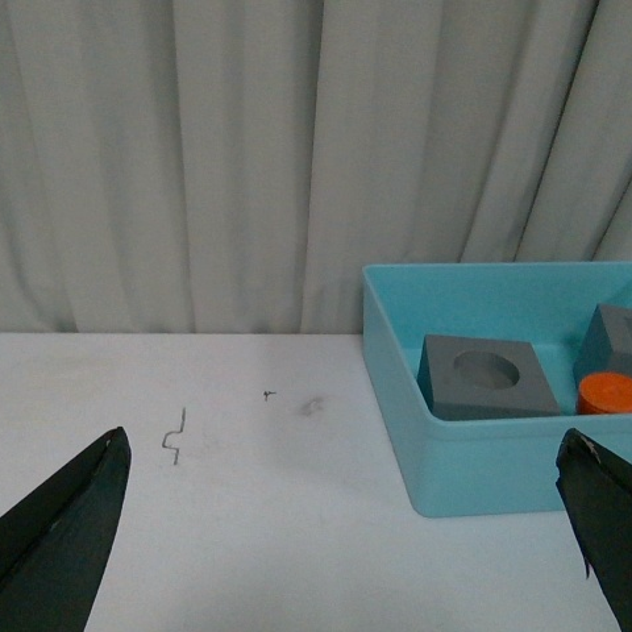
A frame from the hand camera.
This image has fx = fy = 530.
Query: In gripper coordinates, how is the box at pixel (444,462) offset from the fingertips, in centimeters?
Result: 10.0cm right; 19.1cm down; 18.4cm forward.
